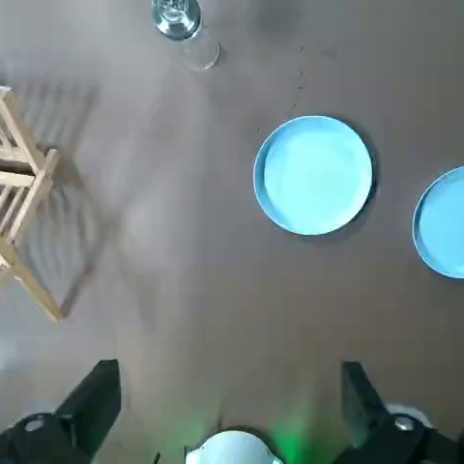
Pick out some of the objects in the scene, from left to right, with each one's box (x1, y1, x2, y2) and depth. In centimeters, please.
1. clear glass: [175, 22, 220, 71]; 53.3 cm
2. blue plate: [253, 116, 372, 235]; 60.1 cm

